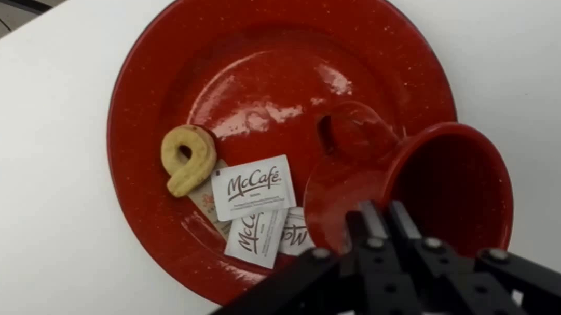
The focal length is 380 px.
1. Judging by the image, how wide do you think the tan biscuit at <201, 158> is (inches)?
Around 1.7 inches, I'd say.
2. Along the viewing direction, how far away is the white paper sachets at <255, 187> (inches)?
Roughly 11.8 inches.
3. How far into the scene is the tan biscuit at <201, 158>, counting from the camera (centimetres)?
Somewhere near 29.1 centimetres.
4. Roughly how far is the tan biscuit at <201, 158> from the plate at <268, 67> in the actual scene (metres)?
approx 0.086 metres
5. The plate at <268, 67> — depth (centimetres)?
It's roughly 28.6 centimetres from the lens.
